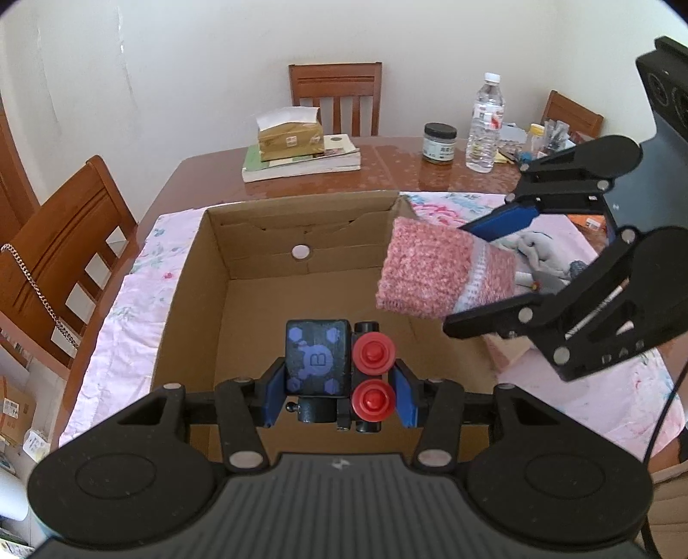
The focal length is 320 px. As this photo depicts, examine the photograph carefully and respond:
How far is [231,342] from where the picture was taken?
323 mm

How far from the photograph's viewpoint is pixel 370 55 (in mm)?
1093

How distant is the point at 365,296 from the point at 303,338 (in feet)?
0.746

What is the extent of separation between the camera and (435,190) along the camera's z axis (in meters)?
0.548

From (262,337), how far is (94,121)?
160.3 centimetres

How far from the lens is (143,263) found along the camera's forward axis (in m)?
0.420

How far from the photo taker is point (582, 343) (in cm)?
9.6

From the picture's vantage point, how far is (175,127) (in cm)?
120.4

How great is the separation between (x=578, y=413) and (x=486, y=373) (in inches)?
7.02

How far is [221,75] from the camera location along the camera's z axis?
3.540 feet

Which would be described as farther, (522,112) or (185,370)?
(522,112)

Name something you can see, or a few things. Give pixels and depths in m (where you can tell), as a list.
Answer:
- open cardboard box (206,275): 0.303 m
- water bottle (484,125)
- grey plush (542,254): 0.367 m
- dark jar (439,142): 0.591 m
- wooden table (387,172): 0.597 m
- flowered cloth (128,310): 0.355 m

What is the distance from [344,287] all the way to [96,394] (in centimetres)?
32.3

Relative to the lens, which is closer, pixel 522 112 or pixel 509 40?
pixel 509 40

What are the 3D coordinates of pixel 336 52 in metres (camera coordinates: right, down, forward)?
(-0.014, -0.990, 1.072)

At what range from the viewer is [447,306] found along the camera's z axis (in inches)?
6.10

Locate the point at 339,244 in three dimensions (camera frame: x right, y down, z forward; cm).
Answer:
(0.1, -5.4, 37.6)

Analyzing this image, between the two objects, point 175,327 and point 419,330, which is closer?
point 175,327
